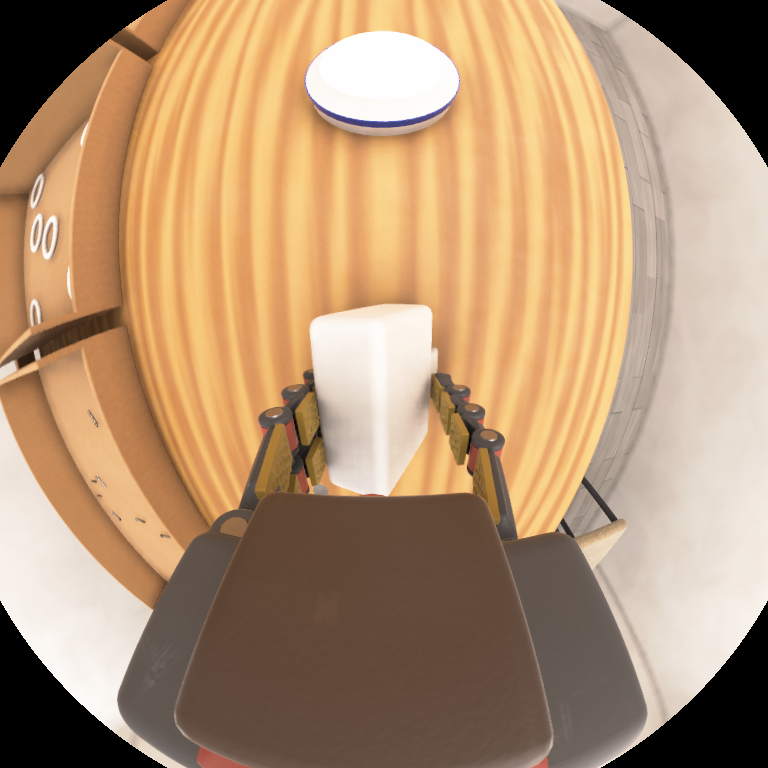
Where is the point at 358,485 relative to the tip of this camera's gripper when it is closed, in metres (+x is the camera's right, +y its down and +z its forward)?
(-0.015, 0.045, -0.036)

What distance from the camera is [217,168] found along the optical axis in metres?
0.133

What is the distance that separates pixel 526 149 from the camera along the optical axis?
131 millimetres

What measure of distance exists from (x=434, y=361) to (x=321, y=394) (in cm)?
9.3

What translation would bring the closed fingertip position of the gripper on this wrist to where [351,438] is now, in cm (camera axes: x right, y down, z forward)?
(-1.7, 1.7, -4.6)

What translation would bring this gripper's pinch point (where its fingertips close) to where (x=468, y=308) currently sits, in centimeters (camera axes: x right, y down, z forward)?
(6.1, -6.5, 1.6)

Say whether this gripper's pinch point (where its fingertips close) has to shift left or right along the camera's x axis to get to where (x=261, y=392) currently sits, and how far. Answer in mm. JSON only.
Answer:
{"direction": "left", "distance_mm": 105}

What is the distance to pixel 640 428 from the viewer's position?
1.108 metres

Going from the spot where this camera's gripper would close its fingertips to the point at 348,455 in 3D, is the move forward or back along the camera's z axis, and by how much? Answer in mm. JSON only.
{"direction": "back", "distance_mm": 41}

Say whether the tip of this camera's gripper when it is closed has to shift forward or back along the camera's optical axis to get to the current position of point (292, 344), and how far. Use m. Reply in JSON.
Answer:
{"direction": "forward", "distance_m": 0.025}

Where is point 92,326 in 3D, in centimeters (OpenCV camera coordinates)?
(-35.1, -6.9, 17.4)

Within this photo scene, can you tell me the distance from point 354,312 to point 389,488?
90mm

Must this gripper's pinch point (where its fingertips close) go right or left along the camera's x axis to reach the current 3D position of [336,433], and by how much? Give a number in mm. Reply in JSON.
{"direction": "left", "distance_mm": 25}

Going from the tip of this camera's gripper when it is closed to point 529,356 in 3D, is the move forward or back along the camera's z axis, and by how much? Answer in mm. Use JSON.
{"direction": "forward", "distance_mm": 30}

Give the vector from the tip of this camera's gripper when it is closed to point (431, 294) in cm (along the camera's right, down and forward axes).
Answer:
(3.2, -7.3, 1.2)

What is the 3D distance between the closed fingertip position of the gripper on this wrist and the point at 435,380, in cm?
3.3

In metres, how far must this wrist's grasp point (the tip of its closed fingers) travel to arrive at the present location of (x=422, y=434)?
0.036

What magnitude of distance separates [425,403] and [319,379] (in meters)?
0.080

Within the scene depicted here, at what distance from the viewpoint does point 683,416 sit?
0.762 m

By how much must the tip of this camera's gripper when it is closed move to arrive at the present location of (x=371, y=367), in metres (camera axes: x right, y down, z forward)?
(-0.007, -0.015, -0.064)
